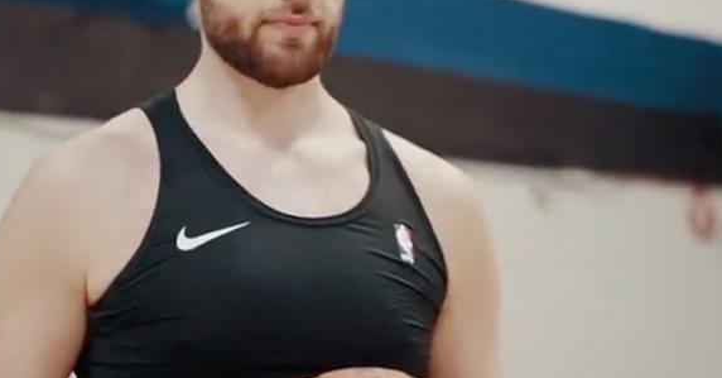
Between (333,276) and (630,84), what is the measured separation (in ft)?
6.78

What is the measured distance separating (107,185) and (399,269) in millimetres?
387

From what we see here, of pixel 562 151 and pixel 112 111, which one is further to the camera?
pixel 562 151

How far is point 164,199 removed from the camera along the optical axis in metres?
1.67

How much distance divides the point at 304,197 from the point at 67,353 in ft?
1.16

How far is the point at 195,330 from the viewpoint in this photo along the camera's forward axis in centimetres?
161

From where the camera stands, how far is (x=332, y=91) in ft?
9.23

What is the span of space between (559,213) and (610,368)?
0.43 meters

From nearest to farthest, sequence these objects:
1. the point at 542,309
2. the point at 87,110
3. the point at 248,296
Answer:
the point at 248,296
the point at 87,110
the point at 542,309

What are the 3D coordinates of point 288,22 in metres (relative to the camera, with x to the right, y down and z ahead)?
(-0.09, -0.21, 1.70)

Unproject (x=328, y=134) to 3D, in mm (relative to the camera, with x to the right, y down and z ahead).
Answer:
(-45, -75, 1849)

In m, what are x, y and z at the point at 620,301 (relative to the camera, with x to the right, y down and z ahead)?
(0.67, 0.29, 3.46)

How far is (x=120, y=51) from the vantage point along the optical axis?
2478 millimetres

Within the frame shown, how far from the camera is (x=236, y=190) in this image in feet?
5.52

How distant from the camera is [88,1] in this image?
2.43 metres

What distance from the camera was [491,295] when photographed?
192 centimetres

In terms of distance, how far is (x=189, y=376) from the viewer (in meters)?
1.64

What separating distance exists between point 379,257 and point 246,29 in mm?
338

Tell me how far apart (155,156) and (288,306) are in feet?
0.89

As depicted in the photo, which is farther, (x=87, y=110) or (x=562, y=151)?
(x=562, y=151)

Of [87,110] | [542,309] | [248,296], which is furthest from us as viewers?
[542,309]

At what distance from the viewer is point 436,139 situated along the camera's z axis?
9.90 ft

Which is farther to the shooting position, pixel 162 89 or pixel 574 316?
pixel 574 316
